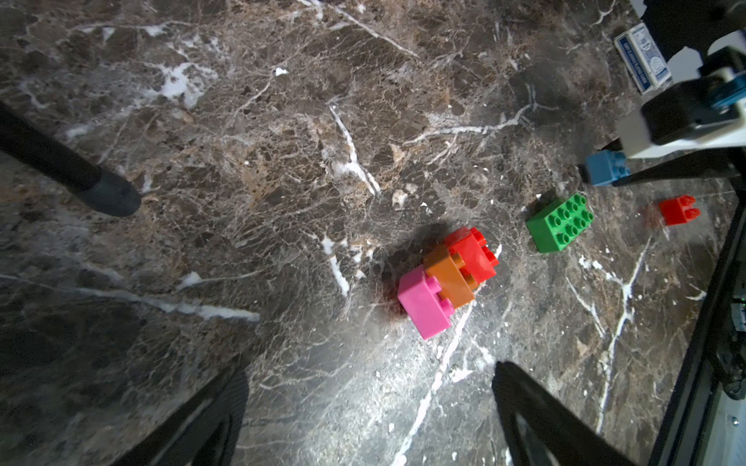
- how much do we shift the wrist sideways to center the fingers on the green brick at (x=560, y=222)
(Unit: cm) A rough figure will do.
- right 18cm
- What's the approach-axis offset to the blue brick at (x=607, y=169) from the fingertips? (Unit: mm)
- about 210mm
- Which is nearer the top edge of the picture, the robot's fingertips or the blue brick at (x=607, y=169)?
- the blue brick at (x=607, y=169)
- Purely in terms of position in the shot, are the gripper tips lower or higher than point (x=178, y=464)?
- higher
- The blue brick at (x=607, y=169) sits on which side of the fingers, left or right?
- right
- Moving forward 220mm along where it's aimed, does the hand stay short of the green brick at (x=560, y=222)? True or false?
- false
